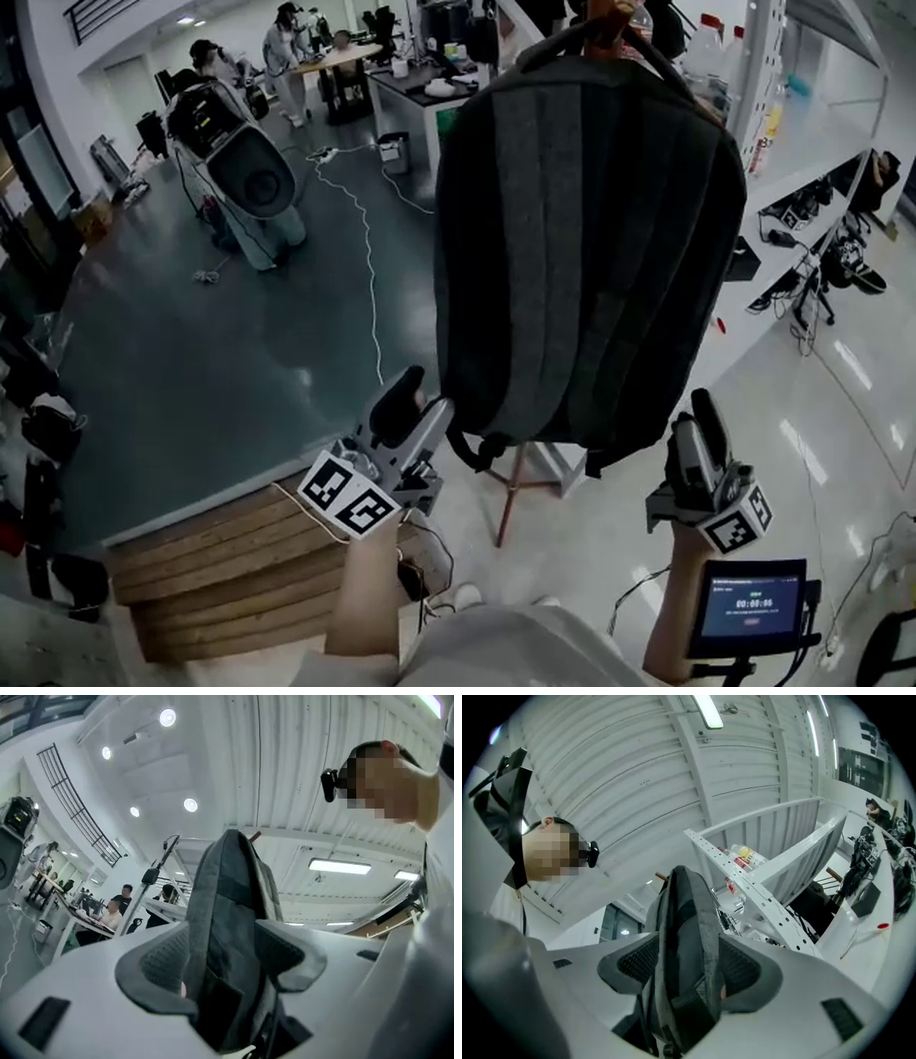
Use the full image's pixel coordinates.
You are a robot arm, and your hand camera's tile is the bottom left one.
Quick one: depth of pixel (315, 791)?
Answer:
~1.02 metres.
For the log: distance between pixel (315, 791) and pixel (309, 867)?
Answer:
~0.96 metres.
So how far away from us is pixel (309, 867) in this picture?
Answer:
~1.53 metres.
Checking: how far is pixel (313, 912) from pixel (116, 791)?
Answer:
~5.15 metres.
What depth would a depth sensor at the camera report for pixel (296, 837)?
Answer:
~1.43 metres.
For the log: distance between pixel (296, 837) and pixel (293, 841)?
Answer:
~0.06 metres.
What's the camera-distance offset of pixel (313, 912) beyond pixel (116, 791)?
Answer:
~1.53 metres.
